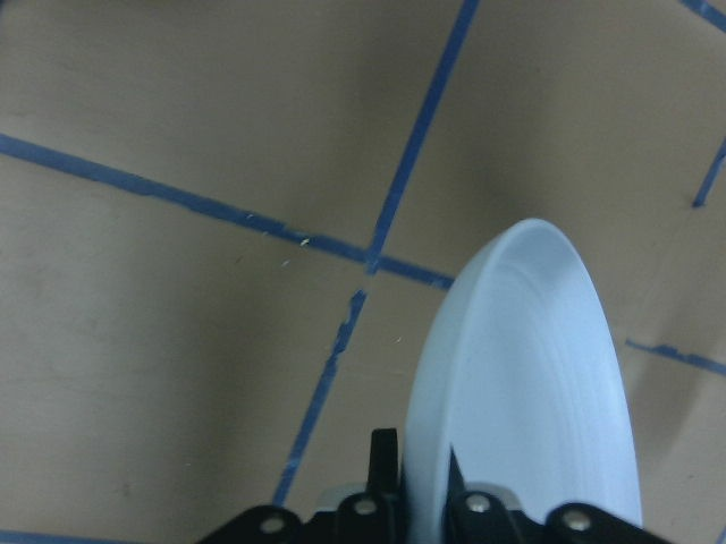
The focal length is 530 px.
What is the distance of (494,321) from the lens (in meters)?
0.222

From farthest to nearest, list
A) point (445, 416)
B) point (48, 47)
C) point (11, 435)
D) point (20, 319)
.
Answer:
1. point (11, 435)
2. point (20, 319)
3. point (48, 47)
4. point (445, 416)

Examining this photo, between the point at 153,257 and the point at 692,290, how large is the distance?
17.00 inches

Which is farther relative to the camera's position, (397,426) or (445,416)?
(397,426)

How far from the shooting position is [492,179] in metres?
0.368

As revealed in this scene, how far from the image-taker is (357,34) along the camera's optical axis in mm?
310

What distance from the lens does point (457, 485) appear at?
11.8 cm

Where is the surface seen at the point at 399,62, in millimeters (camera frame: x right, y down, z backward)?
(17, -127, -322)

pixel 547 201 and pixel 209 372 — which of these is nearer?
pixel 209 372

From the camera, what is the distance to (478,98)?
344 mm

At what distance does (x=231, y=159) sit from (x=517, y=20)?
198 millimetres

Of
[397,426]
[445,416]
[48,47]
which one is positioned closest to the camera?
[445,416]

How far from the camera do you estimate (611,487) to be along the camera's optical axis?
250mm

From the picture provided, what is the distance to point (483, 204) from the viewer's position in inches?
14.66

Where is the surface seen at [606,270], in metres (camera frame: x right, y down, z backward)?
(0.187, 0.000, -0.423)

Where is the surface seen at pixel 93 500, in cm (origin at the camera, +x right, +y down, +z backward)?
(-19.2, 15.8, -36.3)

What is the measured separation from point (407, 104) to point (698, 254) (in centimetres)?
29.0

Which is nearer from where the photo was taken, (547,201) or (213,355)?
(213,355)

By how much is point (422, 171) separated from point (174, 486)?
0.924 feet

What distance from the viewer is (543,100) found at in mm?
357

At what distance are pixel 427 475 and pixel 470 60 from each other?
283 millimetres

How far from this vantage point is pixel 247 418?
1.237ft

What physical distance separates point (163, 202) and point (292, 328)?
0.116m
